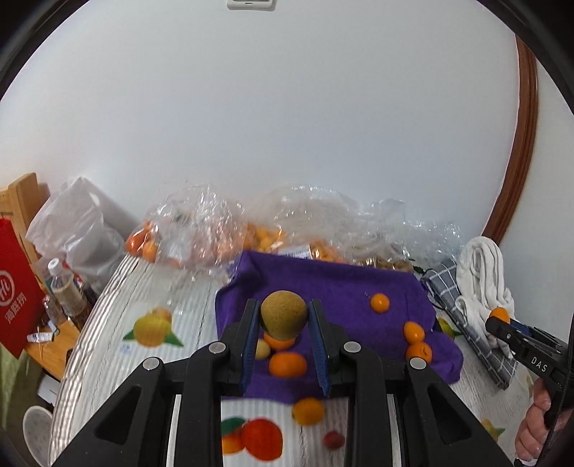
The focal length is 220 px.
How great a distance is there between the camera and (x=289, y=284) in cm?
35.5

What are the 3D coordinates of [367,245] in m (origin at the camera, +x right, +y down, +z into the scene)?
(0.157, -0.008, 0.396)

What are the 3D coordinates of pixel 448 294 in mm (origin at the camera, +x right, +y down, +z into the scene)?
(335, 91, 352)

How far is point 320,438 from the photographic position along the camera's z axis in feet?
0.56

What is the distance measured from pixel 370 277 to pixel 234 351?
34.9cm

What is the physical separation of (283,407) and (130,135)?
54.4 cm

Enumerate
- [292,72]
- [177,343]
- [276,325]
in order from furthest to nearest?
1. [292,72]
2. [177,343]
3. [276,325]

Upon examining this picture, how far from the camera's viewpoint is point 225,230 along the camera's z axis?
1.150 feet

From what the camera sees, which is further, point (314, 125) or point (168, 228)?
point (314, 125)

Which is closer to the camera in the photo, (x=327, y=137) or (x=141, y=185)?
(x=327, y=137)

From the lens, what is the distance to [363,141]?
0.37 meters

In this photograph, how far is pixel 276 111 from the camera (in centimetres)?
34.0

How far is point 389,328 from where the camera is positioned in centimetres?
30.9

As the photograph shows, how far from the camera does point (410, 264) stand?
0.43m

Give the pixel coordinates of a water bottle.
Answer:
(66,287)

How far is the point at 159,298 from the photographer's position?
28.4cm

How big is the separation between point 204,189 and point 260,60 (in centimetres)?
25.8

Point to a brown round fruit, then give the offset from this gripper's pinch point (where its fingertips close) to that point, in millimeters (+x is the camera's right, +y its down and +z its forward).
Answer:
(283, 314), offset (0, -2, -22)

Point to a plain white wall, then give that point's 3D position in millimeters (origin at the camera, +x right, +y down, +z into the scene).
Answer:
[287, 125], at (6, -224, 356)

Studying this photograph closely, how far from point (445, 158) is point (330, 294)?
1.360 ft
